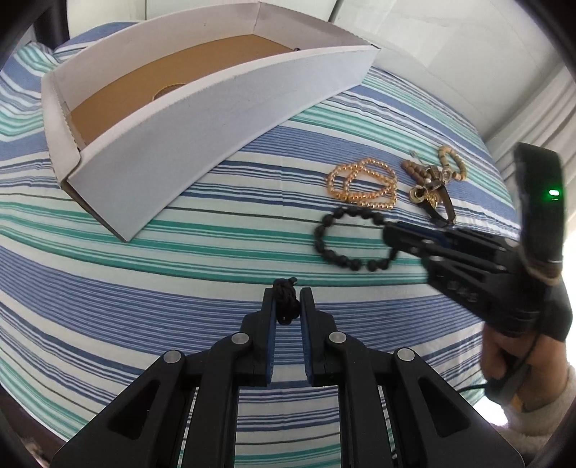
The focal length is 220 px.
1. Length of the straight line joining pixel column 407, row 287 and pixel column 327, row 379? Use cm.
18.5 centimeters
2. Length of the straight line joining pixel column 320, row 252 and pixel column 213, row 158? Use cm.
13.7 centimeters
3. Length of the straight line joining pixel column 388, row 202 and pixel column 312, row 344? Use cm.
21.6 centimeters
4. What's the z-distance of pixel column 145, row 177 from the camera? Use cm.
13.5 centimeters
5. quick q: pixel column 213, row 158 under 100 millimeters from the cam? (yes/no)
No
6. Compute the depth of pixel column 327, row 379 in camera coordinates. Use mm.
67 millimeters
